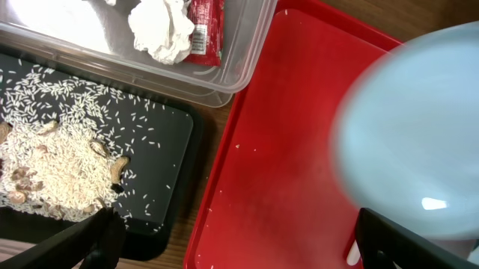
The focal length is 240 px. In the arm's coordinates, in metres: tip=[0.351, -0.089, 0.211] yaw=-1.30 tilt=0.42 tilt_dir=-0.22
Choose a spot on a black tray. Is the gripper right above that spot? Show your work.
Black tray: pixel (163, 169)
Going straight down, the gripper lands at: (203, 146)
Gap right in the image ≈ -0.049 m
Gap up in the image ≈ -0.027 m
Image right, in the arm's axes = (cos(yaw), sin(yaw)) = (cos(-1.30), sin(-1.30)) = (0.267, -0.964)
Image up, in the arm's axes = (-sin(yaw), cos(yaw)) = (0.964, 0.267)
Move = gap right × image right + gap up × image up = -0.049 × (0.267, -0.964) + (-0.027) × (0.964, 0.267) = (-0.039, 0.040) m
Target = tip + move = (0.351, -0.089) + (-0.039, 0.040) = (0.312, -0.049) m
Distance to move = √((-0.039)² + 0.040²) = 0.056 m
Lined up (within 0.02 m)? 0.056 ≥ 0.02, so no
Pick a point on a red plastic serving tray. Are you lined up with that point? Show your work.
Red plastic serving tray: pixel (277, 217)
Going straight down, the gripper lands at: (203, 146)
Gap right in the image ≈ 0.103 m
Gap up in the image ≈ -0.103 m
Image right, in the arm's axes = (cos(yaw), sin(yaw)) = (cos(-1.30), sin(-1.30)) = (0.267, -0.964)
Image up, in the arm's axes = (-sin(yaw), cos(yaw)) = (0.964, 0.267)
Move = gap right × image right + gap up × image up = 0.103 × (0.267, -0.964) + (-0.103) × (0.964, 0.267) = (-0.072, -0.127) m
Target = tip + move = (0.351, -0.089) + (-0.072, -0.127) = (0.279, -0.216) m
Distance to move = √((-0.072)² + (-0.127)²) = 0.146 m
Lined up (within 0.02 m)? 0.146 ≥ 0.02, so no
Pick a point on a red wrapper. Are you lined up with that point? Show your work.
Red wrapper: pixel (206, 17)
Going straight down, the gripper lands at: (203, 146)
Gap right in the image ≈ 0.004 m
Gap up in the image ≈ 0.152 m
Image right, in the arm's axes = (cos(yaw), sin(yaw)) = (cos(-1.30), sin(-1.30)) = (0.267, -0.964)
Image up, in the arm's axes = (-sin(yaw), cos(yaw)) = (0.964, 0.267)
Move = gap right × image right + gap up × image up = 0.004 × (0.267, -0.964) + 0.152 × (0.964, 0.267) = (0.148, 0.037) m
Target = tip + move = (0.351, -0.089) + (0.148, 0.037) = (0.499, -0.052) m
Distance to move = √(0.148² + 0.037²) = 0.153 m
Lined up (within 0.02 m)? 0.153 ≥ 0.02, so no
